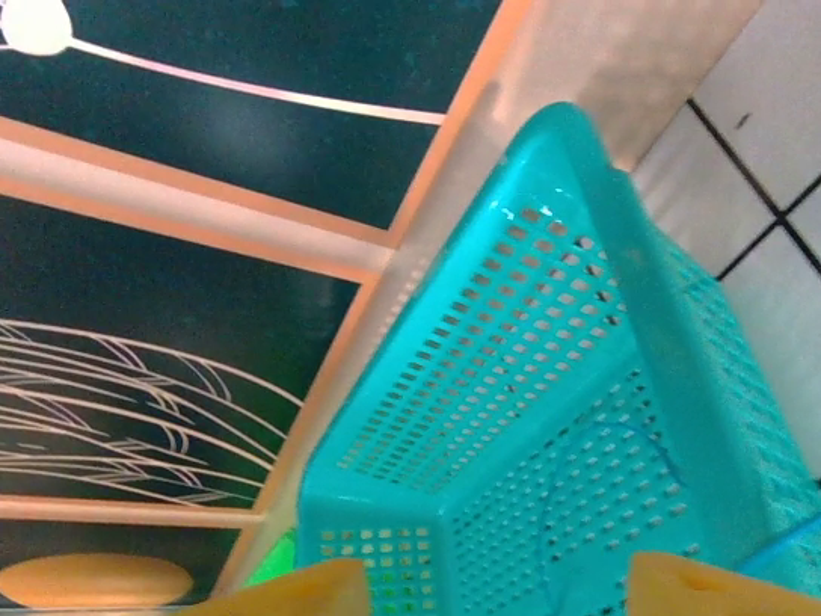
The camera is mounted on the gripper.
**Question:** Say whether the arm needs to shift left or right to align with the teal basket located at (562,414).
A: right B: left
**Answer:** A

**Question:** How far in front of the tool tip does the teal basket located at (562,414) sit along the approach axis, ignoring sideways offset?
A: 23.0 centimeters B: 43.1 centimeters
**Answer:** A

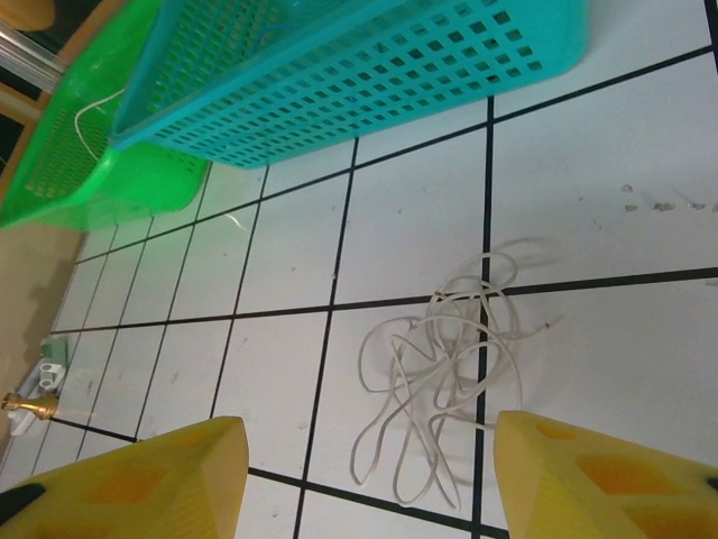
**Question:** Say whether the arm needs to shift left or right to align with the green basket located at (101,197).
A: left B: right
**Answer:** A

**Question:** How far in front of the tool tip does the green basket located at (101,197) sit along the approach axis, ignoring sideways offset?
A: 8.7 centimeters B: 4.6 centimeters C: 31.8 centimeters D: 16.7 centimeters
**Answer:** C

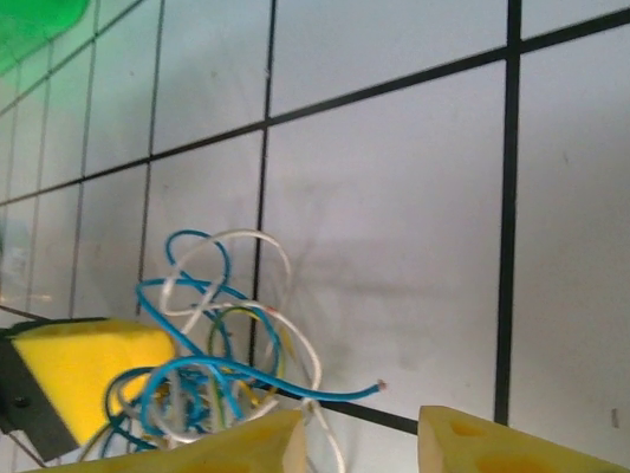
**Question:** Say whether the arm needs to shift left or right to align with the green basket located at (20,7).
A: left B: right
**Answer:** A

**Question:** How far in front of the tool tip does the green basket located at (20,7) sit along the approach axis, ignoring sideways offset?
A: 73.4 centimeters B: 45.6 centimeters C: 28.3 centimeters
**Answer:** C

